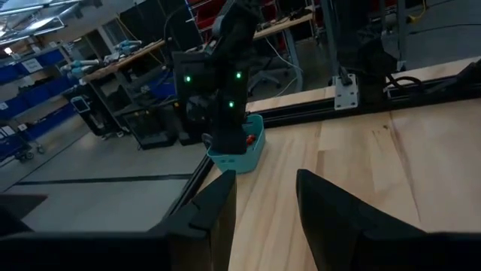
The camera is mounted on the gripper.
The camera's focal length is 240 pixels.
Q1. how far till the fingertips are even with the teal bin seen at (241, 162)
Options: 0.559 metres | 0.359 metres
A1. 0.359 metres

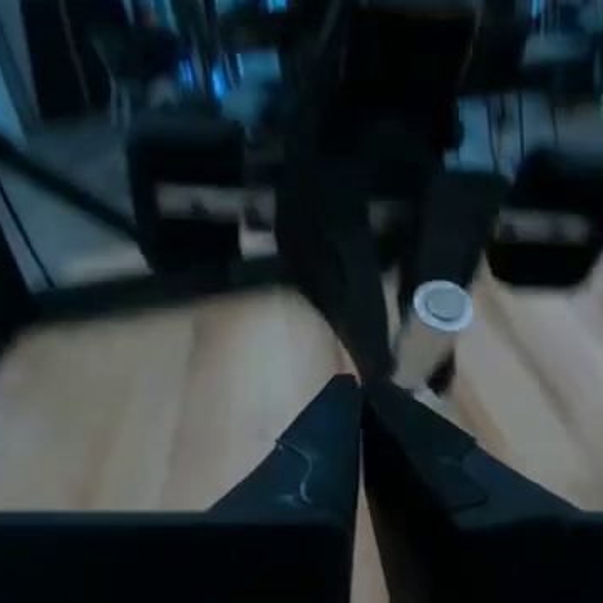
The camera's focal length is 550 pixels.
Q2. how far till the fingertips are even with the silver battery seen at (441, 317)
Options: 0.031 metres | 0.058 metres
A2. 0.031 metres

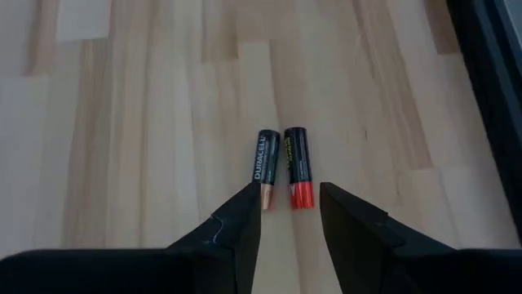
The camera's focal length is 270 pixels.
Q3. how far till the fingertips are even with the black-and-copper Duracell battery seen at (269, 138)
Options: 0.407 metres | 0.059 metres | 0.213 metres | 0.112 metres
A3. 0.059 metres

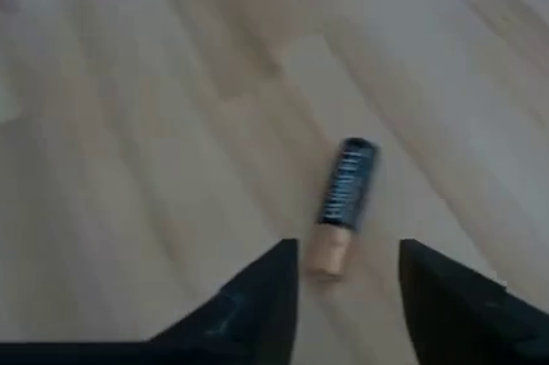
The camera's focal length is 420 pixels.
Q4. how far till the fingertips are even with the black-and-copper Duracell battery
Options: 0.009 metres | 0.036 metres | 0.072 metres | 0.018 metres
A4. 0.036 metres

